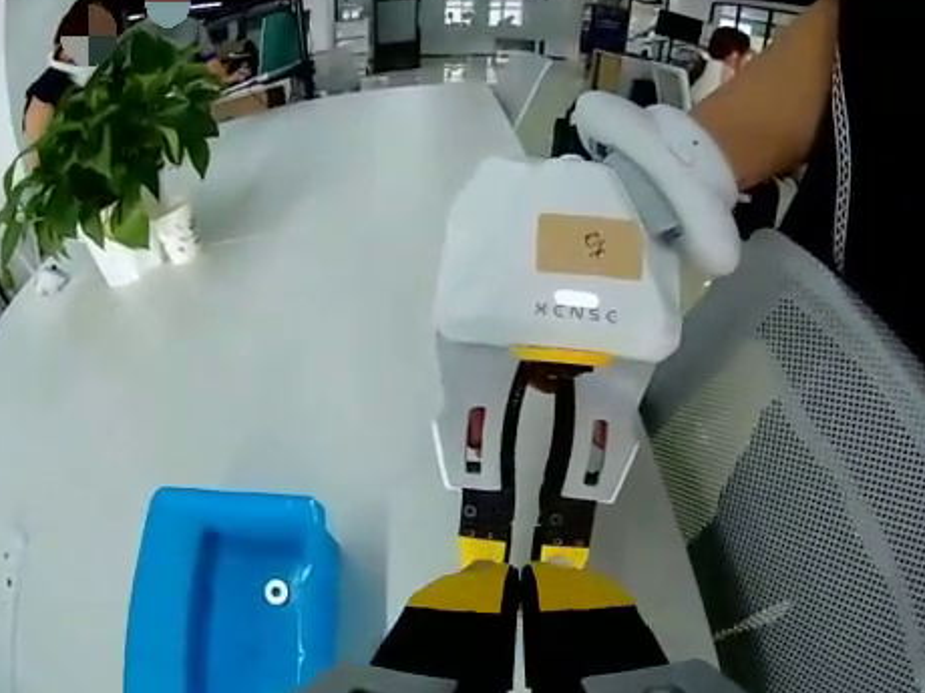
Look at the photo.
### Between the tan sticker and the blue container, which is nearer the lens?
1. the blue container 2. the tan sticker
2

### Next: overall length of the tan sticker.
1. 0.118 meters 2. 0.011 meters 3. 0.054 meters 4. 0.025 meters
4

